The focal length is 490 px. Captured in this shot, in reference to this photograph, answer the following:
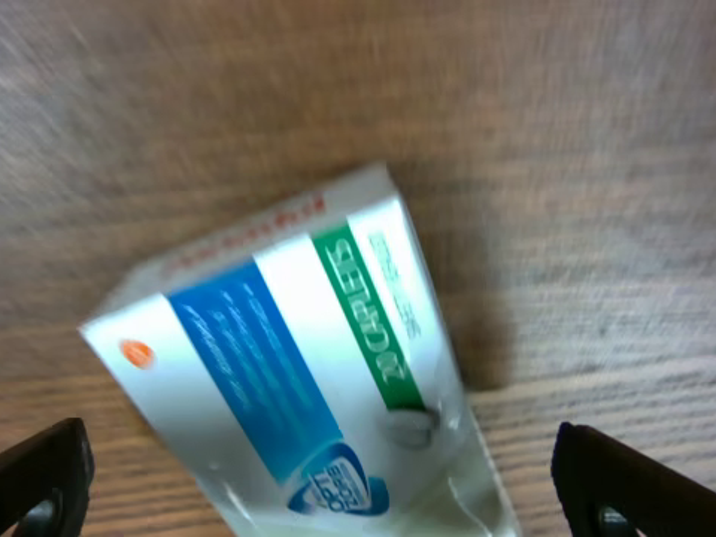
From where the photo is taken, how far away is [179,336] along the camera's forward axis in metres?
0.07

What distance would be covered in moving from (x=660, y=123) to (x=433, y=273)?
0.161 ft

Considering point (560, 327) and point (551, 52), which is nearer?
point (551, 52)

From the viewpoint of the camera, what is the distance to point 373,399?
7.5cm

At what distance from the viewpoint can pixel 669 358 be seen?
0.362ft

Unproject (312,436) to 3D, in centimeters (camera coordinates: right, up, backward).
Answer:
(-0.7, -2.7, -7.7)

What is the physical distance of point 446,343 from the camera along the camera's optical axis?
0.07m

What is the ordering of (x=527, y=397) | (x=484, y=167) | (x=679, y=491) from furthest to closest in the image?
(x=527, y=397) → (x=484, y=167) → (x=679, y=491)

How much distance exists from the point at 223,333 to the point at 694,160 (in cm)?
9.1

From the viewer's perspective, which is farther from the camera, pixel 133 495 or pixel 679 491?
pixel 133 495

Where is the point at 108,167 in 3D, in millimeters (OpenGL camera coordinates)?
(-45, 18, -84)

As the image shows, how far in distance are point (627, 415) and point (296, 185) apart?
9.3cm

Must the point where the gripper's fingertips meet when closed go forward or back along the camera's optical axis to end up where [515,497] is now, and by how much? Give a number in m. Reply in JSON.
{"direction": "forward", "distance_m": 0.029}

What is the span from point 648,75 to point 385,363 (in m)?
0.07

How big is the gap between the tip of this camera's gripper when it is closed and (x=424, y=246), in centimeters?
4.3

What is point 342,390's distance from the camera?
0.07 meters

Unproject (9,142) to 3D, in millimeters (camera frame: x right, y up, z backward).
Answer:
(-61, 22, -81)

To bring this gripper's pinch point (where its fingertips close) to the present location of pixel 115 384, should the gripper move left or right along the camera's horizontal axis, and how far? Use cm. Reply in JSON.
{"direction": "left", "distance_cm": 4.7}

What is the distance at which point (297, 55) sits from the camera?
80 mm

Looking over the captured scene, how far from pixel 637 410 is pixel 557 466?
0.03 meters

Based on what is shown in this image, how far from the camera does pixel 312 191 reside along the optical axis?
8.9 cm

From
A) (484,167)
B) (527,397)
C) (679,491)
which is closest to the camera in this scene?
(679,491)

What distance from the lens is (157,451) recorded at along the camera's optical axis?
0.358ft

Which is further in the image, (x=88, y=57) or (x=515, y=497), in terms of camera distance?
(x=515, y=497)

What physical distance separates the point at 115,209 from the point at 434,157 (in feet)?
0.20

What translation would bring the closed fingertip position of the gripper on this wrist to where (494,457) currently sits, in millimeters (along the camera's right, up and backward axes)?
(38, -11, -23)

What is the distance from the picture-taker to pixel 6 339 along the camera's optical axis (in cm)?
9.5
